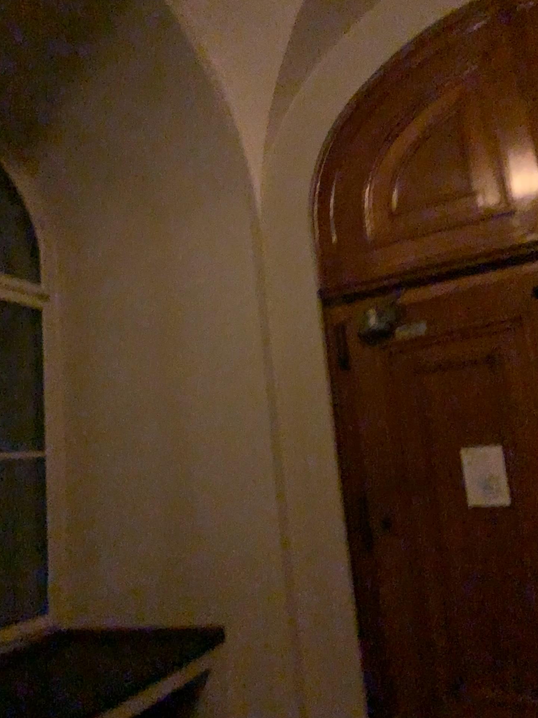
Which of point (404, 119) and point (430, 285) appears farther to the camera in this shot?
point (404, 119)

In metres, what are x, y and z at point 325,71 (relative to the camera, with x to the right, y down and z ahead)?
(0.37, -1.85, 3.82)

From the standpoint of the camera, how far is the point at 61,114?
3786 mm

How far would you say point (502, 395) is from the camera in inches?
119

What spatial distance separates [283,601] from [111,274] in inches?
92.2

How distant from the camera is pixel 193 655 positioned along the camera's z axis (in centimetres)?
312

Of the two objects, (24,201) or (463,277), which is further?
(24,201)

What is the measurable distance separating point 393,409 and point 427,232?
3.47 ft

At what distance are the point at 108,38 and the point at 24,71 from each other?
0.57 metres

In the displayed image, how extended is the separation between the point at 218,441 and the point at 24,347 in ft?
5.27

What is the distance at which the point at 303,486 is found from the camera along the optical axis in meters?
3.56

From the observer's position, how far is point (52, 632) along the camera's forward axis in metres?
3.58

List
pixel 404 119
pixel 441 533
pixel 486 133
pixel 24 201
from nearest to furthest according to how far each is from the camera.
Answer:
pixel 441 533, pixel 486 133, pixel 404 119, pixel 24 201

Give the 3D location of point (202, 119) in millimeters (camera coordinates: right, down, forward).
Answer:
(-422, -1508, 3752)

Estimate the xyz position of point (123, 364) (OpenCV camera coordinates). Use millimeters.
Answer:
(-953, 38, 3908)

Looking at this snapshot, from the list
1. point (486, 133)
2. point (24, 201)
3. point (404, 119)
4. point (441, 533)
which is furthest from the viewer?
point (24, 201)

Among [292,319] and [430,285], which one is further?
[292,319]

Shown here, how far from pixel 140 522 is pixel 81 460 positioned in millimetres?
571

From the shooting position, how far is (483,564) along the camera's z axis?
3.04m

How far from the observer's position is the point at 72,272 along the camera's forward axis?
4.13m

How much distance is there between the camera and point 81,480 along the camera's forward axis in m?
3.86

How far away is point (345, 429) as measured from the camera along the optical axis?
3.60 m

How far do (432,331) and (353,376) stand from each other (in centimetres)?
55
